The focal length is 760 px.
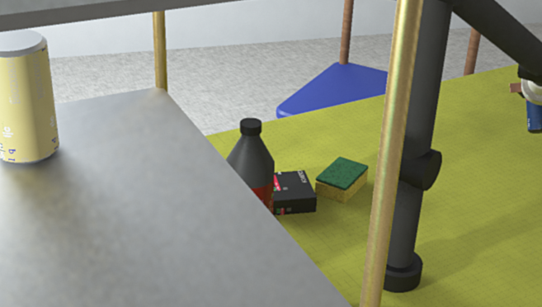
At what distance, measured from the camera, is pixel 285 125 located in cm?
145.2

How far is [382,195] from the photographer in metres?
0.505

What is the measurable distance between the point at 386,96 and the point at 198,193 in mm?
293

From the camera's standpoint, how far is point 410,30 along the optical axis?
0.447m

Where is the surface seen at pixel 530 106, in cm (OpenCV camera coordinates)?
(46.6, -8.5, 137.1)

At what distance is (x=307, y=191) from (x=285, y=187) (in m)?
0.035

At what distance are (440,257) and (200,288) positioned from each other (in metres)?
0.596

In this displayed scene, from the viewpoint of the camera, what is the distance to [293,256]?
641 millimetres

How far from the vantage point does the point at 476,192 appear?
1269 mm

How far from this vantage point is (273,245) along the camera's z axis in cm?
65.3

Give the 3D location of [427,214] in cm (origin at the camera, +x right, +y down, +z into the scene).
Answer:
(24.9, 9.8, 120.6)

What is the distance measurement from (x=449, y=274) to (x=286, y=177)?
30.5 cm

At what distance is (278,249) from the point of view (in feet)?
2.127

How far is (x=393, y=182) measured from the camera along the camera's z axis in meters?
0.501

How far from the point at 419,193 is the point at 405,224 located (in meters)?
0.048

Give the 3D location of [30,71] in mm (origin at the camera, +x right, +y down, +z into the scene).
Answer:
(-227, -78, 708)

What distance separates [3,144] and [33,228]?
0.121m

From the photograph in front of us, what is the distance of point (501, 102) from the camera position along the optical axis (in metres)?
1.573
